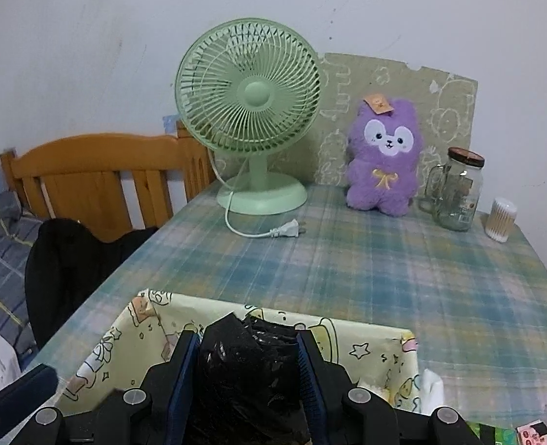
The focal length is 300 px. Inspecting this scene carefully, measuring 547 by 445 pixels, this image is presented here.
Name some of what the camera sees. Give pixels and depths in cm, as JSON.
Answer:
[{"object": "crumpled black plastic bag", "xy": [248, 401], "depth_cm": 8.8}]

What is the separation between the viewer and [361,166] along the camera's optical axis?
514 mm

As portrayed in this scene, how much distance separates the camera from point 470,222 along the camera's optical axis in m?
0.471

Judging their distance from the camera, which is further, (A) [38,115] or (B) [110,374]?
(A) [38,115]

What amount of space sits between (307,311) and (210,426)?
23.9 centimetres

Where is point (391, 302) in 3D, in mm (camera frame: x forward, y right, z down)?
(330, 142, 91)

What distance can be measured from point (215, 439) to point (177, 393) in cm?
3.3

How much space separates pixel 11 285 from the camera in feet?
1.920

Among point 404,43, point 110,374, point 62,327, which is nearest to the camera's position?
point 110,374

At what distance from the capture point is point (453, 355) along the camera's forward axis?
25.4 cm

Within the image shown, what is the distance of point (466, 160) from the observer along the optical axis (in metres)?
0.427

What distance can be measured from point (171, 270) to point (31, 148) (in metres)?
0.905

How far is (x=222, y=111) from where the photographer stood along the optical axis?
15.62 inches

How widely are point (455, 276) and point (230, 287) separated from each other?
31.6 centimetres

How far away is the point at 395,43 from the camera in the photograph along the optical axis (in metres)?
0.469

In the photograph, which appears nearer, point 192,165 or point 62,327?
point 62,327

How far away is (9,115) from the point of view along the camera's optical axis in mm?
754

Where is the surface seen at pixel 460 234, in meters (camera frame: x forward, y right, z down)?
(0.475, 0.343, 0.010)
